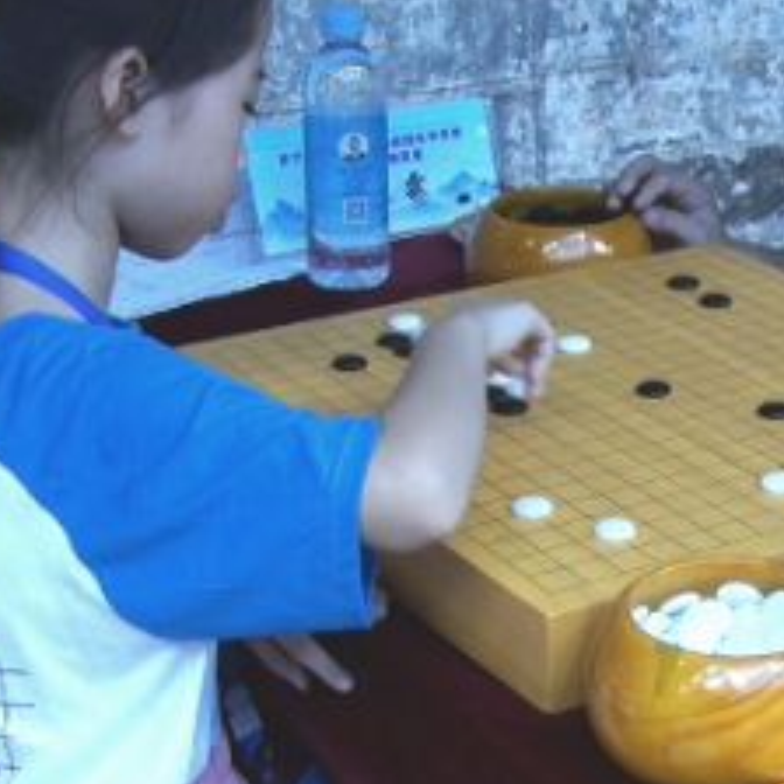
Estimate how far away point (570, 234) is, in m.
1.703
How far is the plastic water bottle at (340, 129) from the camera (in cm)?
194.3
